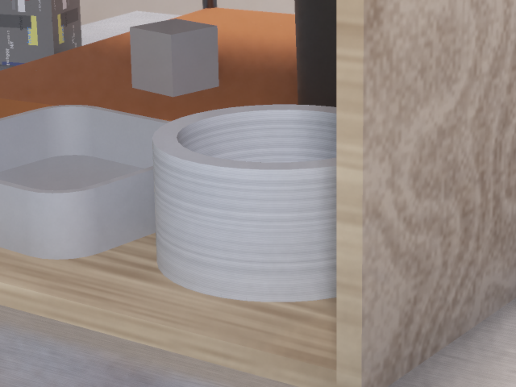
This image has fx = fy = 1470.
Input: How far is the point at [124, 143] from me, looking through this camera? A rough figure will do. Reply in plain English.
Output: The image puts the point at [124, 143] at a depth of 67 cm.
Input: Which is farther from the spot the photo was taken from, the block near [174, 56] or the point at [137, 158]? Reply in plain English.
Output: Of the block near [174, 56] and the point at [137, 158], the camera is farther from the block near [174, 56].
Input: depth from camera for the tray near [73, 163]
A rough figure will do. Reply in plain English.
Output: Seen from the camera, the tray near [73, 163] lies at a depth of 68 cm.
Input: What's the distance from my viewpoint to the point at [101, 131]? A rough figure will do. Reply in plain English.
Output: The distance from the camera to the point at [101, 131] is 68 cm.
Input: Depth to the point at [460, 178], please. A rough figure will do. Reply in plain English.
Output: The z-distance from the camera to the point at [460, 178] is 49 cm.
